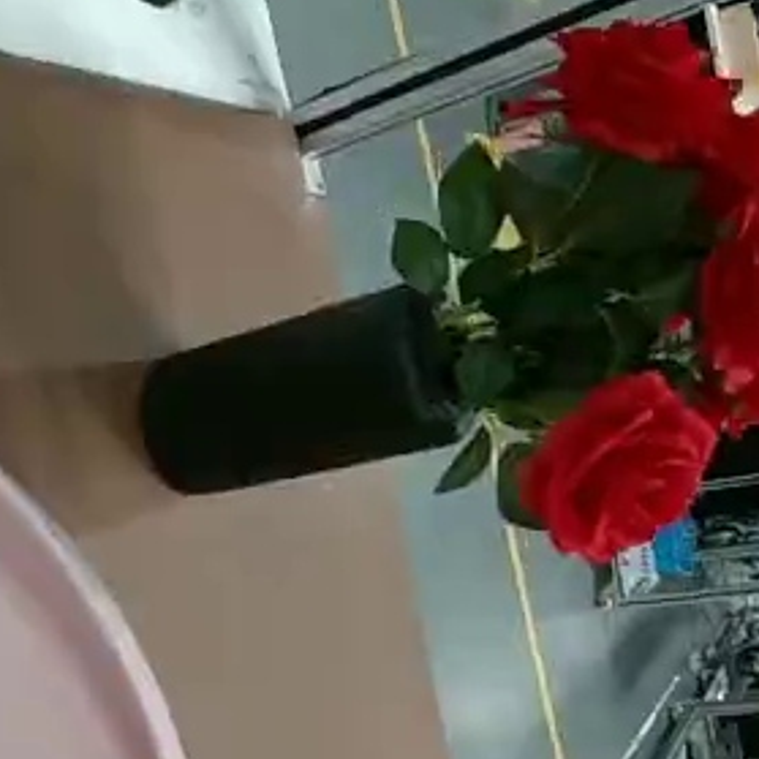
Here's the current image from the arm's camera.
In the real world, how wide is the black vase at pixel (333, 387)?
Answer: About 8.9 cm.
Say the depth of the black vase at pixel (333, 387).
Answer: The depth is 58.9 cm.
